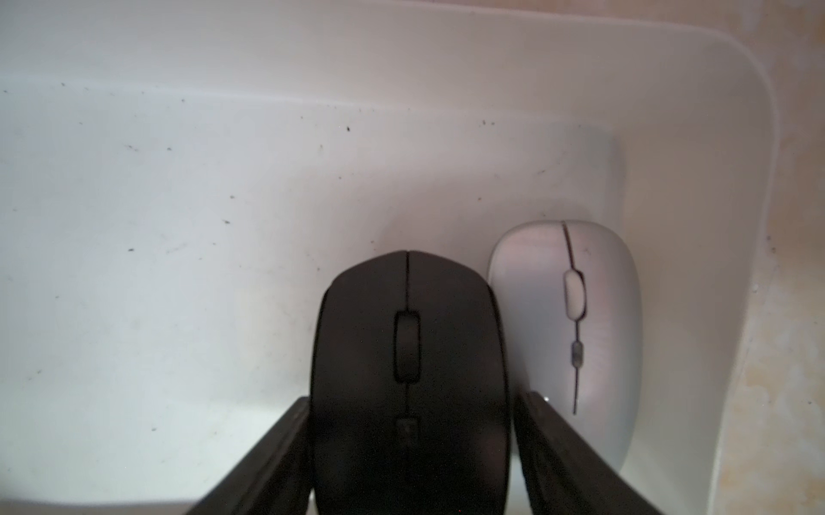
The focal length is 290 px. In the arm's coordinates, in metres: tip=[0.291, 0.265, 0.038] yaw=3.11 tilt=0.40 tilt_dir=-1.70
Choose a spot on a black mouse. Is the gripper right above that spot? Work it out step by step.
Black mouse: at (408, 356)
Where the gripper would land: (414, 419)
Gap right in the image ≈ -0.003 m
Gap up in the image ≈ 0.027 m
Image right, in the arm's axes = (cos(yaw), sin(yaw)) = (cos(3.11), sin(3.11)) = (-1.000, 0.032)
Image up, in the arm's axes = (-sin(yaw), cos(yaw)) = (-0.032, -1.000)
Move = gap right * image right + gap up * image up = -0.003 * (-1.000, 0.032) + 0.027 * (-0.032, -1.000) = (0.002, -0.027) m
New position = tip + move = (0.291, 0.265) + (0.002, -0.027) = (0.293, 0.238) m
Distance to move = sqrt(0.002^2 + (-0.027)^2) = 0.027 m
Lined up (within 0.02 m)? 0.027 >= 0.02, so no
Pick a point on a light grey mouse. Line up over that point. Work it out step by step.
Light grey mouse: at (567, 321)
Where the gripper would land: (414, 419)
Gap right in the image ≈ 0.051 m
Gap up in the image ≈ 0.031 m
Image right, in the arm's axes = (cos(yaw), sin(yaw)) = (cos(3.11), sin(3.11)) = (-1.000, 0.032)
Image up, in the arm's axes = (-sin(yaw), cos(yaw)) = (-0.032, -1.000)
Move = gap right * image right + gap up * image up = 0.051 * (-1.000, 0.032) + 0.031 * (-0.032, -1.000) = (-0.052, -0.029) m
New position = tip + move = (0.291, 0.265) + (-0.052, -0.029) = (0.239, 0.236) m
Distance to move = sqrt((-0.052)^2 + (-0.029)^2) = 0.060 m
Lined up to begin with (within 0.02 m)? 0.060 >= 0.02, so no
